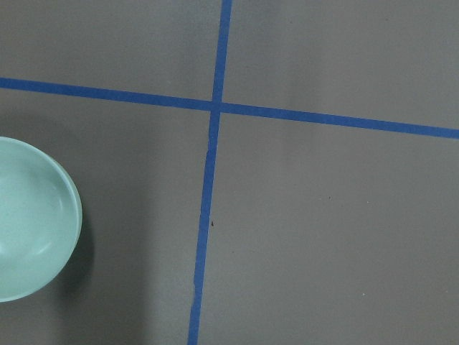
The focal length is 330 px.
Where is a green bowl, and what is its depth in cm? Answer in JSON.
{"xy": [40, 204], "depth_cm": 32.4}
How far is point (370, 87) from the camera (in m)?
0.35
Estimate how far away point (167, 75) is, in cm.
33.3
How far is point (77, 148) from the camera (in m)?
0.33
